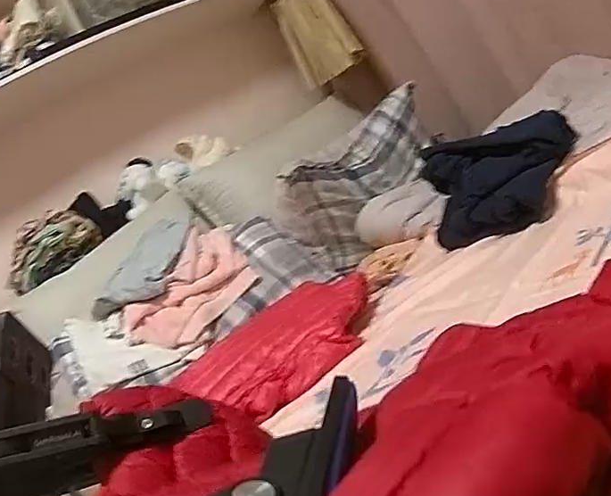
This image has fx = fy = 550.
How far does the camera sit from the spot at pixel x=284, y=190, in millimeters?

1314 millimeters

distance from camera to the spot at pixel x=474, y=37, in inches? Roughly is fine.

64 inches

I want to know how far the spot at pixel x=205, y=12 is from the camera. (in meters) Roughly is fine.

1.84 meters

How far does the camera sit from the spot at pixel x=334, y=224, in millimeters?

1372 millimeters

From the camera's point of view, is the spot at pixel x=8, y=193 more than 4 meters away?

Nope

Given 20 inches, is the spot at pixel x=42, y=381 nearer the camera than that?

Yep

